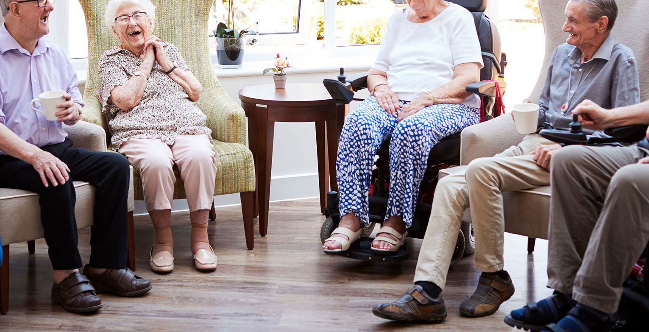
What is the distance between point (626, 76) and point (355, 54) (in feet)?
6.97

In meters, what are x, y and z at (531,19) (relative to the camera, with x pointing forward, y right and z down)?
(4.69, 1.28, -0.90)

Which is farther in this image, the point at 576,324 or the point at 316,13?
the point at 316,13

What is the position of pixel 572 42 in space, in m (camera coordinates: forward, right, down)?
(2.61, 0.85, -0.42)

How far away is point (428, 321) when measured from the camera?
245 centimetres

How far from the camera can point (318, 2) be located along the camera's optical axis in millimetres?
4407

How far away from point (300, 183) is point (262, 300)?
143 centimetres

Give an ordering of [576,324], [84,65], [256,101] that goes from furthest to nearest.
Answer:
[84,65] → [256,101] → [576,324]

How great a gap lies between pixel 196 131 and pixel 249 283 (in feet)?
2.22

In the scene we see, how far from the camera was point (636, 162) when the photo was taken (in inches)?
88.9

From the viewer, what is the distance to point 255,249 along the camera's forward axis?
3219 millimetres

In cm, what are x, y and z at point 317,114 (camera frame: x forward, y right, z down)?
(332, -3, -22)

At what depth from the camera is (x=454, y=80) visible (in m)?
3.03

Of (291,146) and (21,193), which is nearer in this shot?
(21,193)

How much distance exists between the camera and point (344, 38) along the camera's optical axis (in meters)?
4.48

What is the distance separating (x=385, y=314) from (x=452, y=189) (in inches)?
18.1

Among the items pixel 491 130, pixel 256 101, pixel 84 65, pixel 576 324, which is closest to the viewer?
pixel 576 324

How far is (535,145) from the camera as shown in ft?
8.64

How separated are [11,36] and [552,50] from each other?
202 cm

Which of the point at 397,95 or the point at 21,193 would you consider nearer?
the point at 21,193

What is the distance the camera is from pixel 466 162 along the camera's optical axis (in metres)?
2.72

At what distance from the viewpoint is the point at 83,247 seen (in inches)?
129

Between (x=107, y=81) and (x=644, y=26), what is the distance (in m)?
2.05
